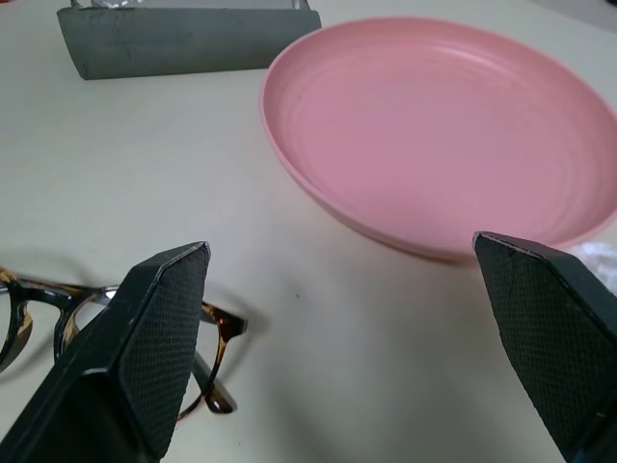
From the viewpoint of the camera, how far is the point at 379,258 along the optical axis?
0.566 ft

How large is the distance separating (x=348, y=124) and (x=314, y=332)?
12.9 centimetres

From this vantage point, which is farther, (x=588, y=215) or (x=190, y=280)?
(x=588, y=215)

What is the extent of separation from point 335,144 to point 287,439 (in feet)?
0.49

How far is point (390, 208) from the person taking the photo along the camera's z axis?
18.8 cm

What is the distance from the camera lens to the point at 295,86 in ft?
0.78

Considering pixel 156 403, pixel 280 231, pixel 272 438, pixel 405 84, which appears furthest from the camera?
pixel 405 84

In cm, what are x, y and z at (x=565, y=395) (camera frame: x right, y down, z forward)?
(4.6, 2.9, 6.7)

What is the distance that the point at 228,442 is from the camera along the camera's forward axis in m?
0.12

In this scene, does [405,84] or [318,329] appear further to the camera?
[405,84]

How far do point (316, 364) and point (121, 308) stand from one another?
0.303 feet

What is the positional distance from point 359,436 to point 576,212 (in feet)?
0.51

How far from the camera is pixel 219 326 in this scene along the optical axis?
146 mm

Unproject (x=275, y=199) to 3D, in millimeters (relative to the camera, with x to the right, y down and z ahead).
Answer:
(-14, -16, 188)

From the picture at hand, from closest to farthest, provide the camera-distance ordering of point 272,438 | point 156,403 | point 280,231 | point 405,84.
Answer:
point 156,403 < point 272,438 < point 280,231 < point 405,84

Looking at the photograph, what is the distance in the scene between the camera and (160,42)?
0.24m

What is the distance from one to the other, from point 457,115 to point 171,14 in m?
0.19

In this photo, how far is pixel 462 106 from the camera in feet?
0.81

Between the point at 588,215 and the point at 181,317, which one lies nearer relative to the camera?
the point at 181,317

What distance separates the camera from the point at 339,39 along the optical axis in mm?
256

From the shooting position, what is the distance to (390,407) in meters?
0.13

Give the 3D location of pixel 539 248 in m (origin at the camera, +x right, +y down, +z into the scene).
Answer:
(0.050, 0.004, 0.080)

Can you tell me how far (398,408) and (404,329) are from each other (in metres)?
0.03
